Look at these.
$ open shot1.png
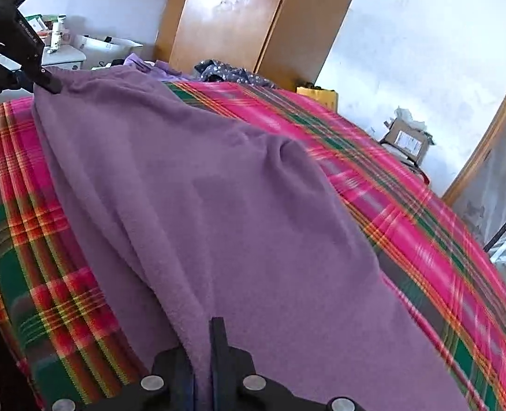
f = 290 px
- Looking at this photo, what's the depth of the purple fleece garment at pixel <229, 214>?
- About 18.8 cm.
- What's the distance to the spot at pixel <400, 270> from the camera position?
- About 26.7 cm.
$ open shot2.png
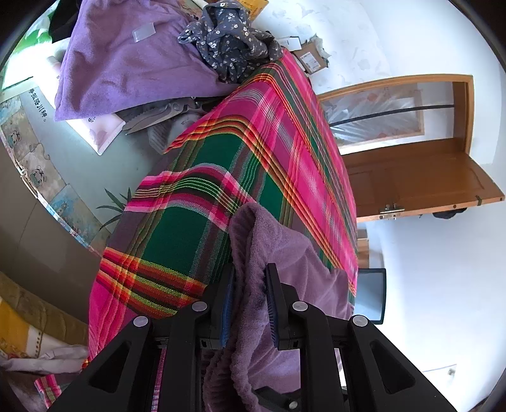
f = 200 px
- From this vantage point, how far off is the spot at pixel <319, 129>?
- About 42.6 cm.
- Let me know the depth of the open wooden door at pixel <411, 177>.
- About 115.7 cm.
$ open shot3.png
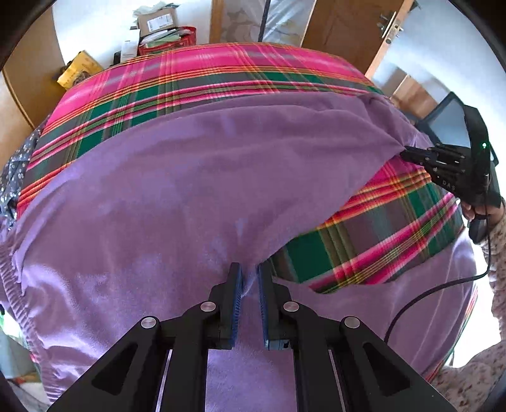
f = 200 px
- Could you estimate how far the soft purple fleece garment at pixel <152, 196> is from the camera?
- About 14.5 cm.
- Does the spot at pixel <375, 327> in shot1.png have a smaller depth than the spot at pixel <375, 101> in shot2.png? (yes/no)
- Yes.
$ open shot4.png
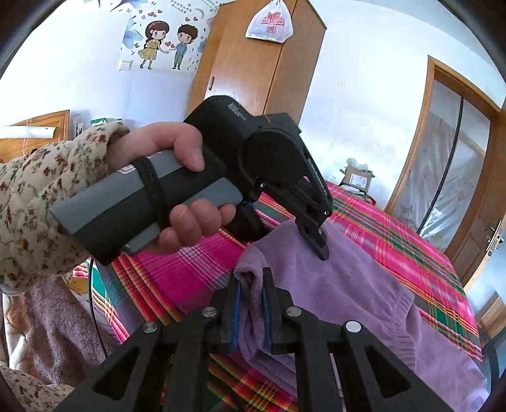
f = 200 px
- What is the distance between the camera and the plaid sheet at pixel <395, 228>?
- About 49.7 cm.
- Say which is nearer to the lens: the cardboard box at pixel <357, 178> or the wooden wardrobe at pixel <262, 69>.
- The wooden wardrobe.
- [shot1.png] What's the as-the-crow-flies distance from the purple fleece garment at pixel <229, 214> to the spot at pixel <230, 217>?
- About 0.3 cm.
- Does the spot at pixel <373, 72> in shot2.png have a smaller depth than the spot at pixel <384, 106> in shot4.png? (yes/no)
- Yes.
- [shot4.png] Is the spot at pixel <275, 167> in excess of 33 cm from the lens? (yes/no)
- No.
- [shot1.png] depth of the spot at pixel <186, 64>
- About 122.8 cm.
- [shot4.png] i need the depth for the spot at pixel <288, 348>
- About 6.1 cm.
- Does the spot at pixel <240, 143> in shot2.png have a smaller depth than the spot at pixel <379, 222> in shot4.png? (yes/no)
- Yes.
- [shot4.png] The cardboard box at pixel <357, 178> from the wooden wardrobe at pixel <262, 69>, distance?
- About 102.1 cm.
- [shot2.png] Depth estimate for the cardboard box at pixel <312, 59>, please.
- About 85.3 cm.
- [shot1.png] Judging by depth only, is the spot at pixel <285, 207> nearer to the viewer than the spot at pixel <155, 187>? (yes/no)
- No.
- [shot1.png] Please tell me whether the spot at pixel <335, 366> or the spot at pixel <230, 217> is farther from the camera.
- The spot at pixel <230, 217>.
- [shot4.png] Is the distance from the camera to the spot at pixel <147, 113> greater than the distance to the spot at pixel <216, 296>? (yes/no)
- Yes.
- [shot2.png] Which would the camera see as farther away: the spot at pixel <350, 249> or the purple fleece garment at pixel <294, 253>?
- The spot at pixel <350, 249>.
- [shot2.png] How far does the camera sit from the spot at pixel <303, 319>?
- About 7.3 cm.
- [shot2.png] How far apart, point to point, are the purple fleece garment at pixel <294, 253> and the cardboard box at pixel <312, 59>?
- About 125.4 cm.
